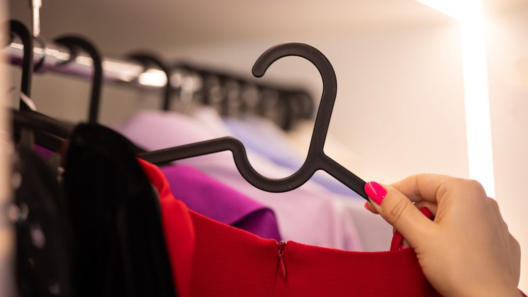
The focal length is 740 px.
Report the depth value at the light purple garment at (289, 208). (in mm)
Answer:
approx. 940 mm
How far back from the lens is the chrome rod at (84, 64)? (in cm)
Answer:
approx. 93.8 cm
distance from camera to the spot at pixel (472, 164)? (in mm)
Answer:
approx. 854 mm
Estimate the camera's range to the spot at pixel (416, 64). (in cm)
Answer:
approx. 105.0 cm
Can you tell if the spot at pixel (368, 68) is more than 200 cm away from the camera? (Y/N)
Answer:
N
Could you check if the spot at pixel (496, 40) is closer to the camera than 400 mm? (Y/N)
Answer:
N
